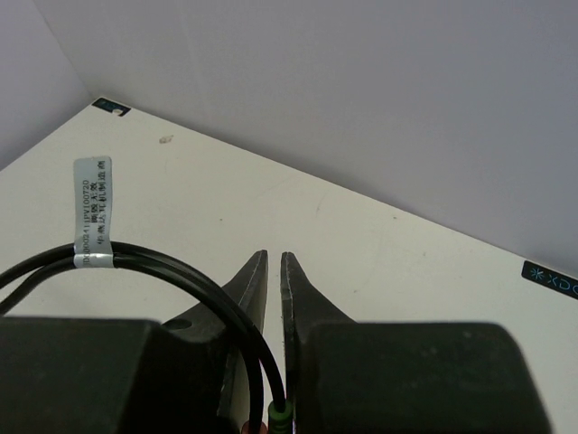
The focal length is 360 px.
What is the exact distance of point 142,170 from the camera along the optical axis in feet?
2.36

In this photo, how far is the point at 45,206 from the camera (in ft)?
2.23

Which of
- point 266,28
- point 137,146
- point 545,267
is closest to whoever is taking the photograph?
point 266,28

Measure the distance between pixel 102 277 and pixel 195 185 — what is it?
0.758 ft

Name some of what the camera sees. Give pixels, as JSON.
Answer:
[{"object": "small label", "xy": [93, 212]}]

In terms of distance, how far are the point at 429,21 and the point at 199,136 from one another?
20.42 inches

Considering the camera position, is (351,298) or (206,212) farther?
(206,212)

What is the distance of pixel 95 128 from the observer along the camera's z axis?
2.658 ft

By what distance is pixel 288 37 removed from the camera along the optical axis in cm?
49.7

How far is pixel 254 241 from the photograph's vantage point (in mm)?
603

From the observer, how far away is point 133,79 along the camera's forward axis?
30.15 inches

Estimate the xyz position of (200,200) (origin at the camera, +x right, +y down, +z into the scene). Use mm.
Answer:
(-166, -42, 665)

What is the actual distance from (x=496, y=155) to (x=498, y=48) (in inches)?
5.53

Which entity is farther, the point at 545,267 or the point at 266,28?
the point at 545,267

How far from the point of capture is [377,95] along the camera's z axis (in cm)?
49.1

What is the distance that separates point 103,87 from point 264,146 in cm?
46.2

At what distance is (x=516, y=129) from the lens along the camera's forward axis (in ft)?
1.39

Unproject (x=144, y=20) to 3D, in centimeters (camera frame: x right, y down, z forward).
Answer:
(-25.5, -35.5, 61.5)
